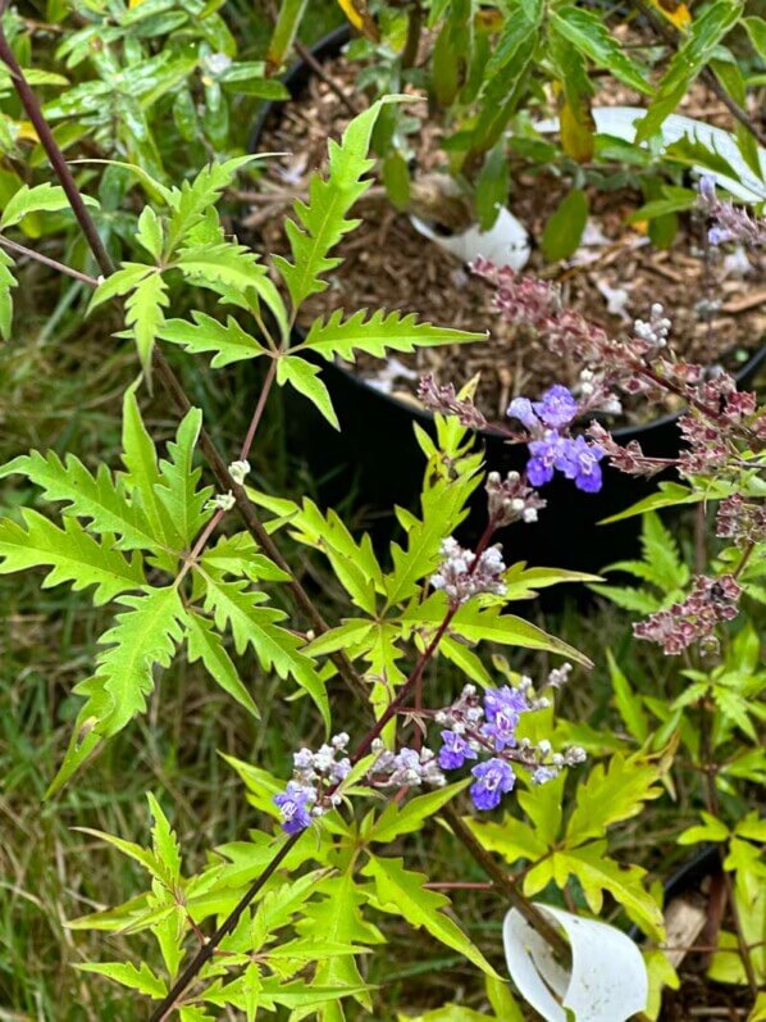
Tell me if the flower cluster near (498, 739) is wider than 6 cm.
No
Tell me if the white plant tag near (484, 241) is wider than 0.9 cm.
Yes
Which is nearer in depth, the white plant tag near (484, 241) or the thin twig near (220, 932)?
The thin twig
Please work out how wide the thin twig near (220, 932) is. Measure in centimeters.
0.3 cm
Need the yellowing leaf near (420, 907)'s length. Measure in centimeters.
4.4 cm
